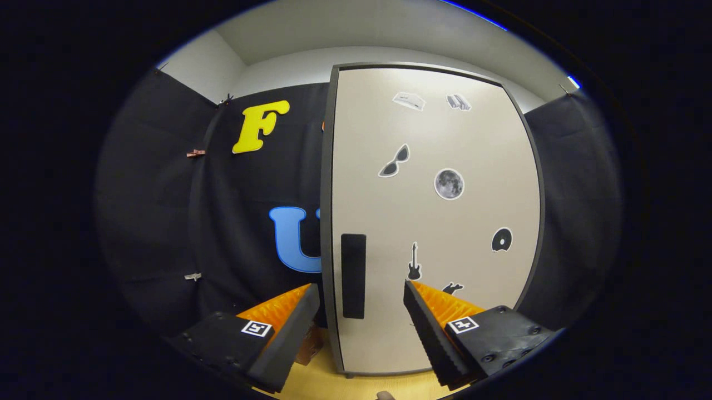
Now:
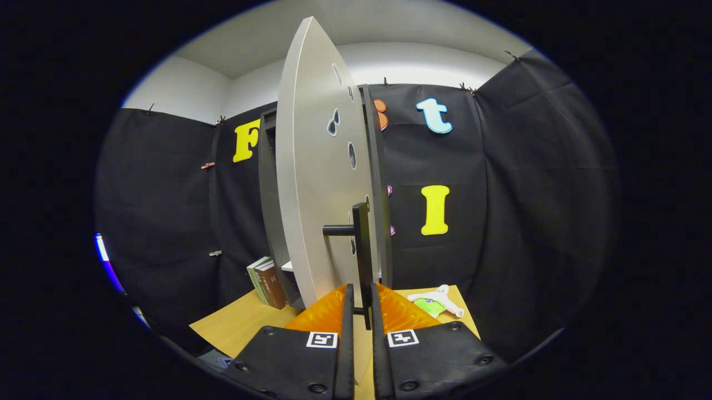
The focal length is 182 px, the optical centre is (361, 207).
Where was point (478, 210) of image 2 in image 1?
hidden
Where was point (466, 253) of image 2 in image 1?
hidden
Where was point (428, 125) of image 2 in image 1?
hidden
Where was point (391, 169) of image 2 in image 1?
hidden
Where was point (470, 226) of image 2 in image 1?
hidden
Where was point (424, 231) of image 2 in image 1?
hidden
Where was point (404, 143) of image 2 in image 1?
hidden
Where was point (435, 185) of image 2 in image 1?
hidden
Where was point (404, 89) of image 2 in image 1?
hidden
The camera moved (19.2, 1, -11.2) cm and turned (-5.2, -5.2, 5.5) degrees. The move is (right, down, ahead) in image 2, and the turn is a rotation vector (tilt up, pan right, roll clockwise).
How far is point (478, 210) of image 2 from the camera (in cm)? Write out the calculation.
In image 1: hidden, so can't triangulate
Estimated depth ≈ 64.4 cm
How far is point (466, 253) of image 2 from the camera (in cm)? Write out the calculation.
In image 1: hidden, so can't triangulate
Estimated depth ≈ 66.6 cm
